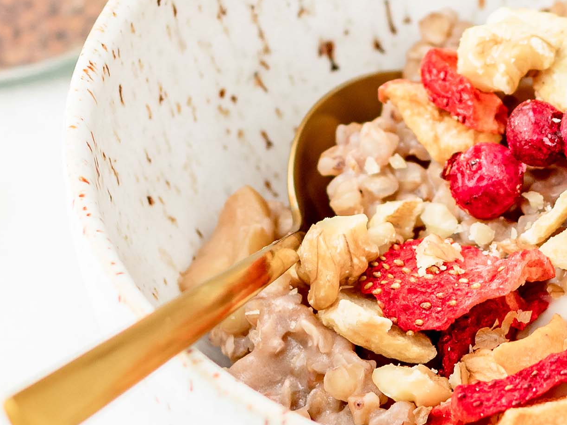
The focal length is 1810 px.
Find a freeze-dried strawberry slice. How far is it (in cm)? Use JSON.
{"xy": [445, 283], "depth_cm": 27.1}
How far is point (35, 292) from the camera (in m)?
0.336
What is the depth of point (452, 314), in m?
0.268
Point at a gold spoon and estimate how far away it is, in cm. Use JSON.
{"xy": [198, 302], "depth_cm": 24.7}
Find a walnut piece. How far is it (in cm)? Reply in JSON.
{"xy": [549, 421], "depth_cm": 24.9}
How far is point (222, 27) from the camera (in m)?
0.301
